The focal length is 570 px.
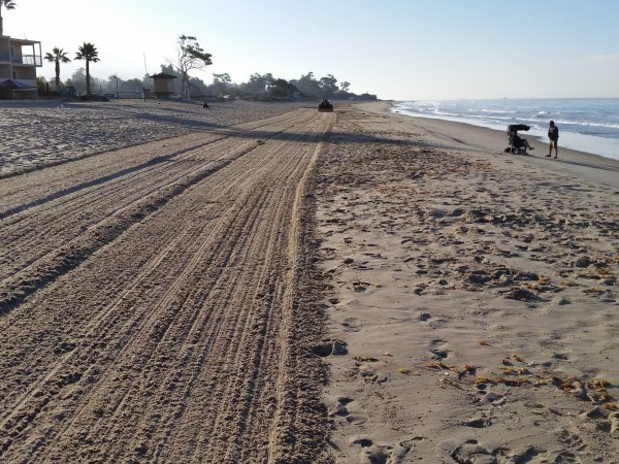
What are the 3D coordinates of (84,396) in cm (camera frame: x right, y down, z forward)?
(-142, 104, 365)

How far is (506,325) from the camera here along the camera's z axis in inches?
196

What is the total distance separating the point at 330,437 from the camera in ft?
11.0

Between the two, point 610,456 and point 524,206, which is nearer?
point 610,456

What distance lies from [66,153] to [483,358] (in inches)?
526

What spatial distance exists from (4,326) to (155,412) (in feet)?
6.23

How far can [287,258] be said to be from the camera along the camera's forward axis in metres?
6.73

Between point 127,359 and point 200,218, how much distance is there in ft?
14.8

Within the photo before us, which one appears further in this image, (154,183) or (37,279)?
(154,183)

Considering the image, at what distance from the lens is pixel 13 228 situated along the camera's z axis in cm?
744

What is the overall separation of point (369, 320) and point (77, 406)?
8.24 feet

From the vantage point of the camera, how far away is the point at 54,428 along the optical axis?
331cm

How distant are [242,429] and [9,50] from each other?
61825 millimetres

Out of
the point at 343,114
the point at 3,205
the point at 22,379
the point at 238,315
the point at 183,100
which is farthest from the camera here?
the point at 183,100

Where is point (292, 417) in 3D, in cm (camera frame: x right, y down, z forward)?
(-10, 113, 350)

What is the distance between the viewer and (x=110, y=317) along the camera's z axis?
4860mm

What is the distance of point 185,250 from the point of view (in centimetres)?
689

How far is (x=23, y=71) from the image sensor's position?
5859 cm

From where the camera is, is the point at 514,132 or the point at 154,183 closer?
the point at 154,183

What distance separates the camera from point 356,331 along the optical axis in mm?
4842

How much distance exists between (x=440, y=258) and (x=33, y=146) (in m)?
12.8

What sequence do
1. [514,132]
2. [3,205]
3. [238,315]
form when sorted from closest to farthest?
1. [238,315]
2. [3,205]
3. [514,132]

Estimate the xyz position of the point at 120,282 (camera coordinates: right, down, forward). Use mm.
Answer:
(-1876, 496, 5729)
